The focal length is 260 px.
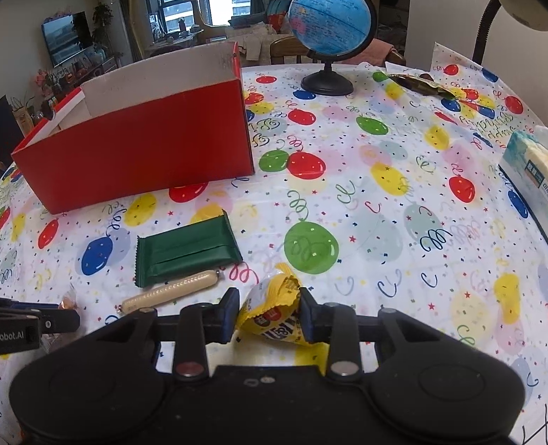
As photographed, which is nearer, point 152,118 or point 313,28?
point 152,118

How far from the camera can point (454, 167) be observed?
0.266 meters

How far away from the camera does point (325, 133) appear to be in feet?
1.031

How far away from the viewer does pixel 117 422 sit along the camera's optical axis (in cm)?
3.2

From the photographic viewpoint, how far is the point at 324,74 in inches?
16.35

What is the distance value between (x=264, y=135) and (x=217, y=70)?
0.147 meters

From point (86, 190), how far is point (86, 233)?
5.0 centimetres

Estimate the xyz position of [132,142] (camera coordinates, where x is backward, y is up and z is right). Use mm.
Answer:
(-206, 74, -128)

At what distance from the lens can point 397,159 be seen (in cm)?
27.7

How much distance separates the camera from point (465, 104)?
0.377 metres

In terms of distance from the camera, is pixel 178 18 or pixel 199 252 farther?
pixel 178 18

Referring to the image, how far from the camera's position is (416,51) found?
803 mm

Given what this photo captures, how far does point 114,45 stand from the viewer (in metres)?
3.007

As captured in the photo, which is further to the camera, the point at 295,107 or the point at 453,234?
the point at 295,107

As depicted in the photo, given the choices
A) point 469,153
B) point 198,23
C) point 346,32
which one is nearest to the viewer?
point 469,153

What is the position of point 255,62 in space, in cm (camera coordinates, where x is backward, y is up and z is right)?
(-165.2, 116.4, -12.7)

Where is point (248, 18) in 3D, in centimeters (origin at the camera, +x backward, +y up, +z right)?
(-211.6, 212.9, -25.4)

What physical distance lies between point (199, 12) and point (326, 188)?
4.651 metres

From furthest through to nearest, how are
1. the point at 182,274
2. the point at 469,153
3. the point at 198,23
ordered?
1. the point at 198,23
2. the point at 469,153
3. the point at 182,274

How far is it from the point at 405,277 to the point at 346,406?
0.542 ft

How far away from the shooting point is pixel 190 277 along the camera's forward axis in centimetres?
18.5

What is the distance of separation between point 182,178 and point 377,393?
0.829 ft
